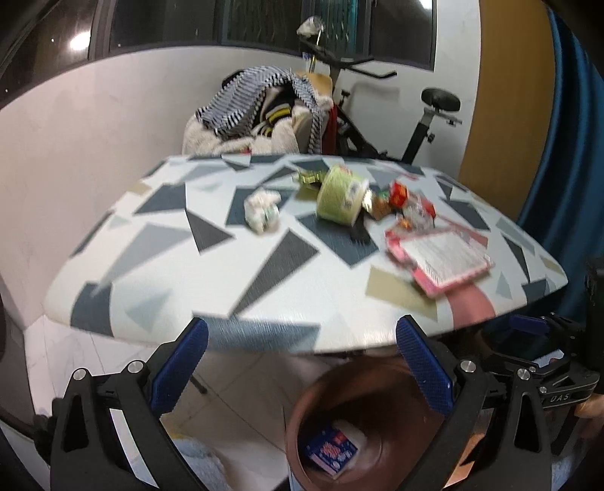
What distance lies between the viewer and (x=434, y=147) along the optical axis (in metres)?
1.10

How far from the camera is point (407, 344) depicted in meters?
0.10

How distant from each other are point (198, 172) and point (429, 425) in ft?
2.37

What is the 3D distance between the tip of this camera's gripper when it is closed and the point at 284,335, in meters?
0.07

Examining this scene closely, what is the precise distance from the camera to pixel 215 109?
2.692 ft

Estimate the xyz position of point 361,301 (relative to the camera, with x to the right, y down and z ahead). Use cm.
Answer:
(6.1, 5.0, 22.4)

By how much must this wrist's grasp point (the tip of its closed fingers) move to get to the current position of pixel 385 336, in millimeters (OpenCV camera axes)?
(81, 46, 68)

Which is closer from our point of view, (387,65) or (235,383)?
(235,383)

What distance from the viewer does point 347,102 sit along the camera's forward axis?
1.32 metres

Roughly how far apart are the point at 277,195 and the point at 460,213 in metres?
0.39

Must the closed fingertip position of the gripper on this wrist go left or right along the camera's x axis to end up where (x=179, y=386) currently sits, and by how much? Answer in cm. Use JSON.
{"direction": "left", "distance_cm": 4.7}

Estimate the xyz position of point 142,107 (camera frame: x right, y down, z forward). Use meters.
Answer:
(-0.700, -0.635, 0.702)

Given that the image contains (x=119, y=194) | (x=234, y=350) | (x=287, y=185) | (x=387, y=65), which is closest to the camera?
(x=234, y=350)

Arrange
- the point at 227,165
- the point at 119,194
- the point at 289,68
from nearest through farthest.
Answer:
the point at 227,165, the point at 119,194, the point at 289,68

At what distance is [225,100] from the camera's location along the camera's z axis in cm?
81.9

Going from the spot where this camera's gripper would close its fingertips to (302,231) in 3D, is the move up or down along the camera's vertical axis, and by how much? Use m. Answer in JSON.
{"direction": "up", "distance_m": 0.061}

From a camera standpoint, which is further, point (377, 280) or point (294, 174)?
point (294, 174)

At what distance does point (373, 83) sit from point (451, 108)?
1.967ft

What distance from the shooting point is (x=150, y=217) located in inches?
13.00

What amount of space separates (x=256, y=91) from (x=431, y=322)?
3.142 ft

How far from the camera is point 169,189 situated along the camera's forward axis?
0.42 m

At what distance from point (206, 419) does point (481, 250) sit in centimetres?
74.9

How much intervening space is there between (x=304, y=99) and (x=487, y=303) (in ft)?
2.88

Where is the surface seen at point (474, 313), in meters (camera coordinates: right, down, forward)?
(0.209, 0.075, 0.214)

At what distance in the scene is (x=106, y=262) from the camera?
237 millimetres

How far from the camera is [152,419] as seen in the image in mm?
41

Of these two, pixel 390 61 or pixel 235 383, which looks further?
pixel 390 61
